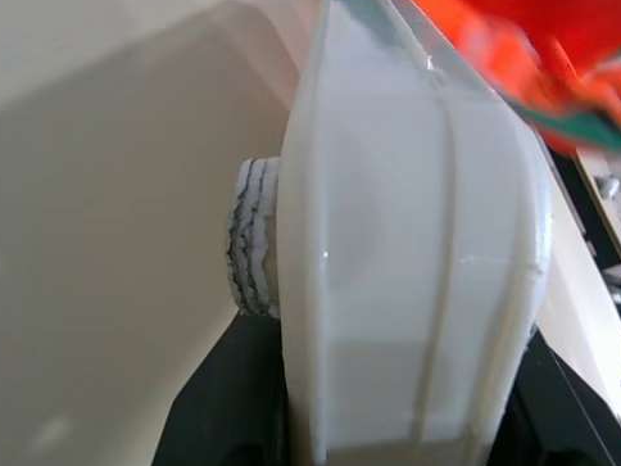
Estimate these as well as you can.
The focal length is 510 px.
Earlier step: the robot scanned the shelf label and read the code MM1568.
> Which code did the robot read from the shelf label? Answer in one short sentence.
The robot read the code MM1568.
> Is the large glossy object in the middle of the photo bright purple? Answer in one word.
No
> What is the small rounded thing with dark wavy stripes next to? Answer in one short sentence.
It is next to the left side of the large glossy white object.
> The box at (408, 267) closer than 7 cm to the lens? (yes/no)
Yes
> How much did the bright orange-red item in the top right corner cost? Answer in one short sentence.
The photo can't show what it cost, so I can't tell.
